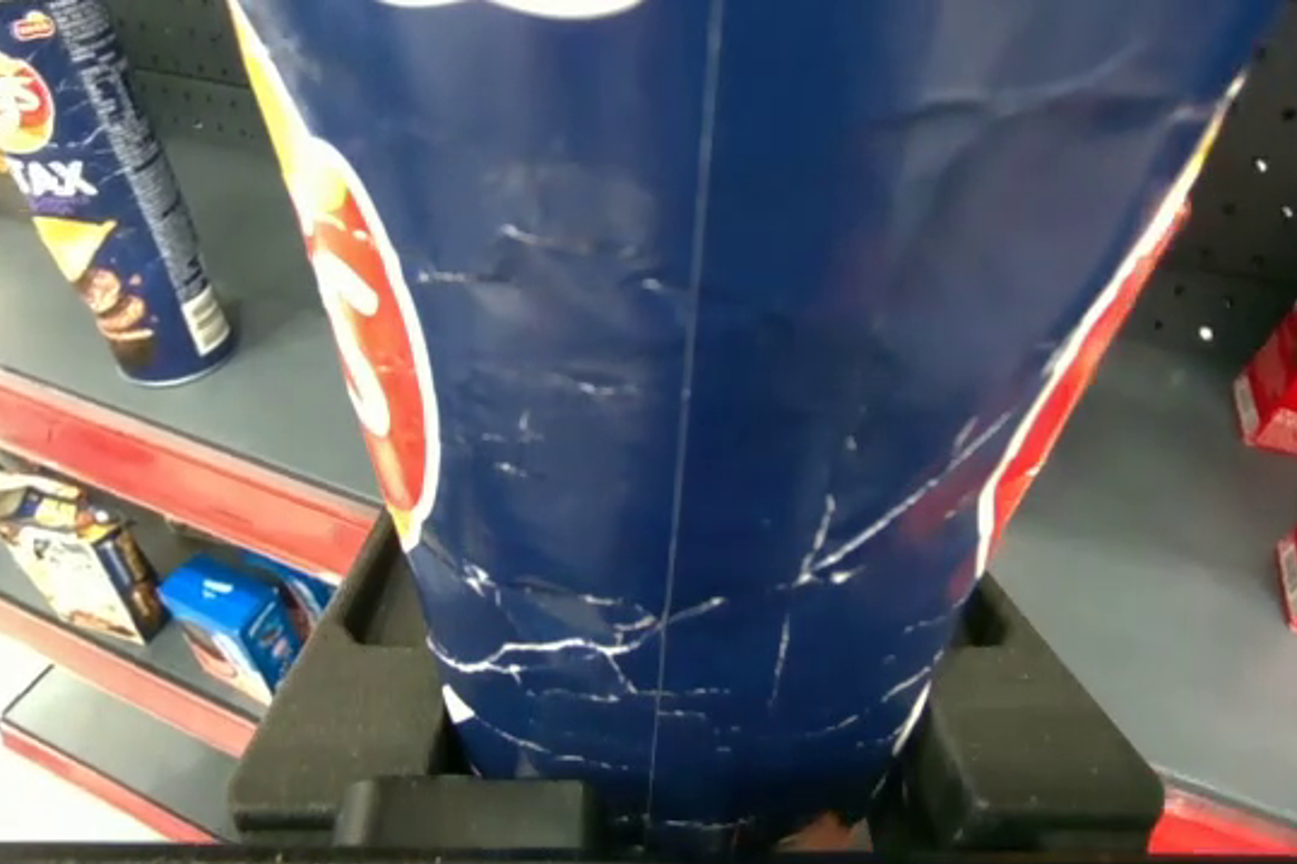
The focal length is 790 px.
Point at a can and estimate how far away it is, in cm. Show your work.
Position in the image: (32, 49)
Endpoints: (29, 203), (163, 149)
Span in the image = √((163 − 29)² + (203 − 149)²) = 144 px
Real span ≈ 6.4 cm
Depth = focal length × real span ÷ span in the image = 790 × 6.4 ÷ 144 = 35.1 cm
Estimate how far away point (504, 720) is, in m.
0.073
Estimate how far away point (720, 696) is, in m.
0.067
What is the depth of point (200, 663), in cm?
76.0
